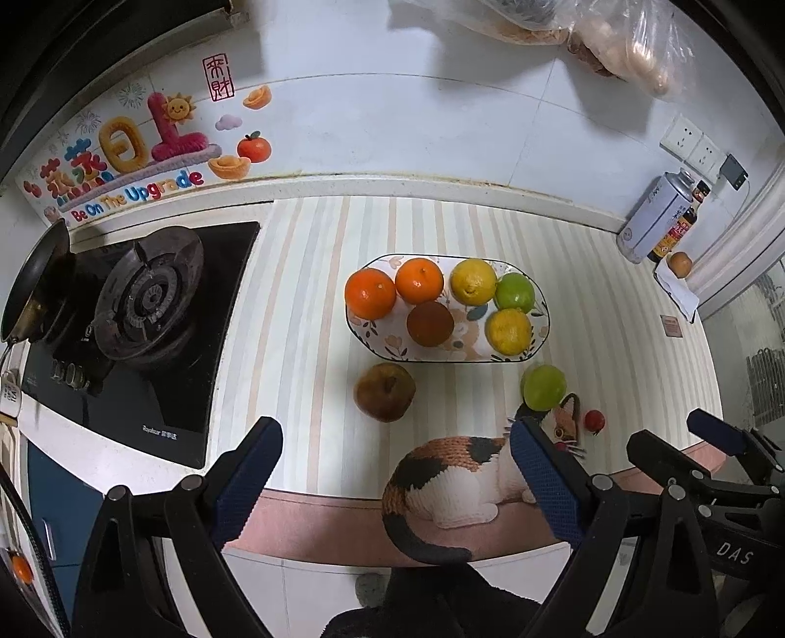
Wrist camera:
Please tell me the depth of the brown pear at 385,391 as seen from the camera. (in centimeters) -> 30.5cm
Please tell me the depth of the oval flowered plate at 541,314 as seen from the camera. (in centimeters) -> 38.8cm
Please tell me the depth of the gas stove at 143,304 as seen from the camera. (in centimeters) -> 36.6cm
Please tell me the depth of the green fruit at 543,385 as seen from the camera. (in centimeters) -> 32.6cm
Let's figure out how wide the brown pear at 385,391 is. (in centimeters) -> 6.0cm
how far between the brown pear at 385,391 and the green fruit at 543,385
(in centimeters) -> 18.9cm
